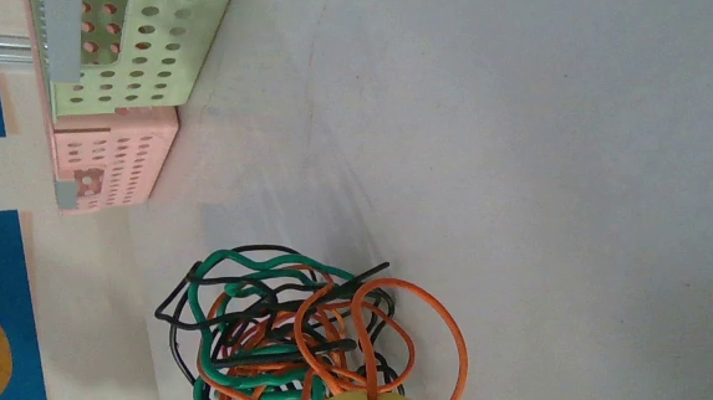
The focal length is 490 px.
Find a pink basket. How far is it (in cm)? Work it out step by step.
Location: (110, 159)
Edges: (55, 165), (166, 153)
Size in pixels = sqrt((166 - 55)^2 + (165 - 153)^2) = 112 px
Physical size ≈ 8.0 cm
Distance from the camera = focal length * physical size / size in pixels = 490 * 8.0 / 112 = 35.0 cm
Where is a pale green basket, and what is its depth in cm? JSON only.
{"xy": [156, 0], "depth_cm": 22.5}
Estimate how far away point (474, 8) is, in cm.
11.7
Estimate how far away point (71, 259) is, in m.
0.709
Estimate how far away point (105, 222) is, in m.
0.741
